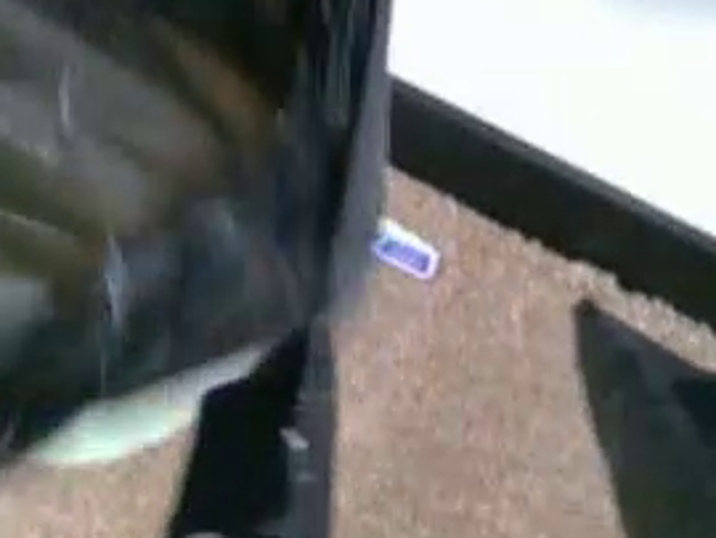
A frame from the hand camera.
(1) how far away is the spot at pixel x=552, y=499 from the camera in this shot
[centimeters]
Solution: 48.5 centimeters
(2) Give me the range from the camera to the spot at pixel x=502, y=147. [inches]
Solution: 22.6 inches
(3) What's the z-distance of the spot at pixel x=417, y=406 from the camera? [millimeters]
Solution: 511 millimeters
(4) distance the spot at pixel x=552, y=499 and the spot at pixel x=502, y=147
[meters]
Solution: 0.182 meters
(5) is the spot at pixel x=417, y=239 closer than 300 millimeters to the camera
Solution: nope
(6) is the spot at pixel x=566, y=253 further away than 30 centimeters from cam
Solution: yep
